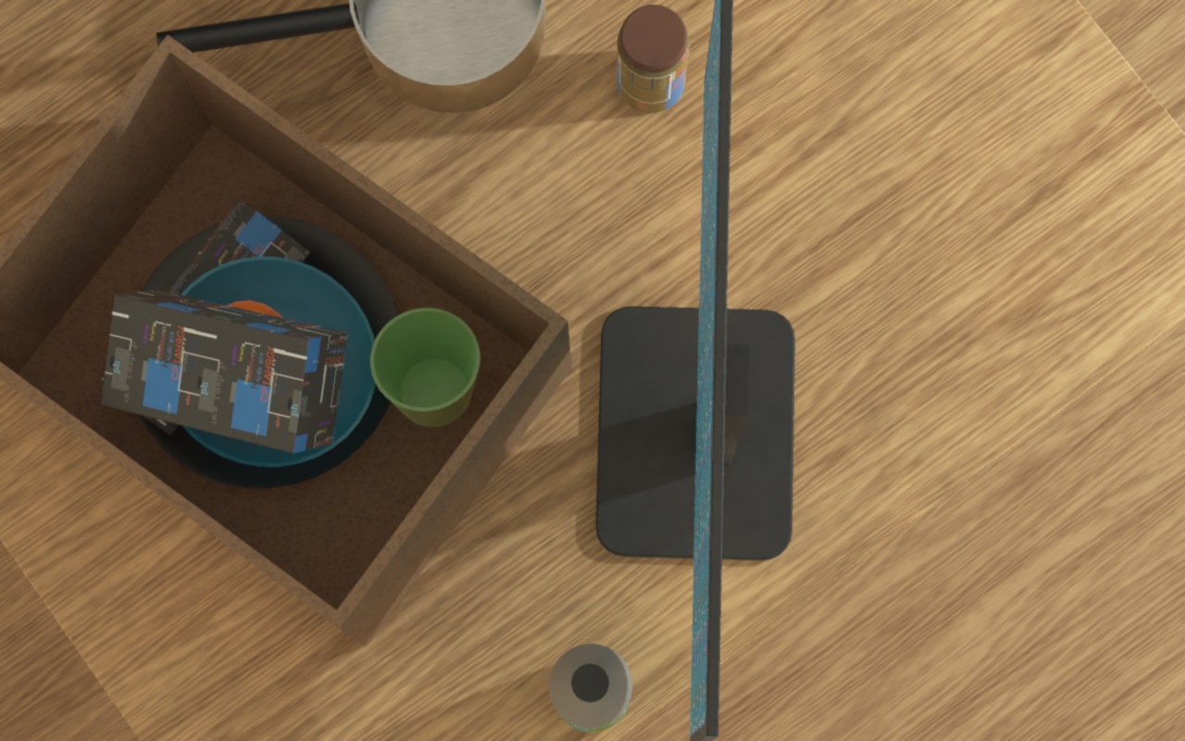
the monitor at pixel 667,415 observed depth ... 2.2 metres
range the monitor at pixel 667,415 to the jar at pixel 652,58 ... 0.3 metres
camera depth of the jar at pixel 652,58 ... 2.1 metres
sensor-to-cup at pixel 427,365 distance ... 2.1 metres
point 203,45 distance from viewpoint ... 2.1 metres
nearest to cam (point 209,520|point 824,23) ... Point 209,520
